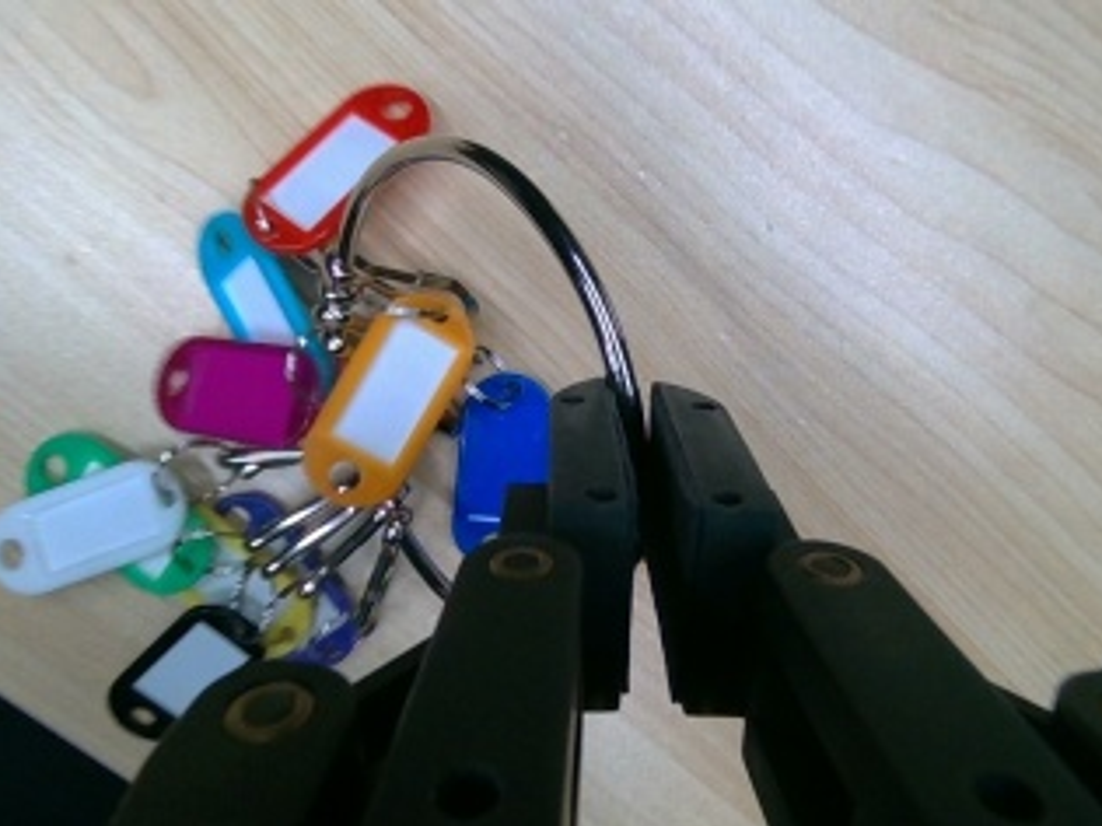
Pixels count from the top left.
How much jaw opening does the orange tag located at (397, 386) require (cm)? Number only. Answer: 2.1
